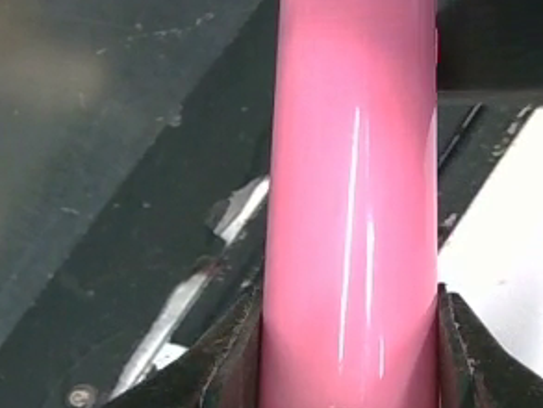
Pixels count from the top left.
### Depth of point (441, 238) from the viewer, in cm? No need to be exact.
34 centimetres

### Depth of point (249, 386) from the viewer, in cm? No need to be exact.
12 centimetres

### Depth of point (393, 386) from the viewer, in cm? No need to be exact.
12 centimetres

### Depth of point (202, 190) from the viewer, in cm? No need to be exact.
36 centimetres

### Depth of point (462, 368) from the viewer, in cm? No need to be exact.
10 centimetres

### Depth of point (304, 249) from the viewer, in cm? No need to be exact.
13 centimetres

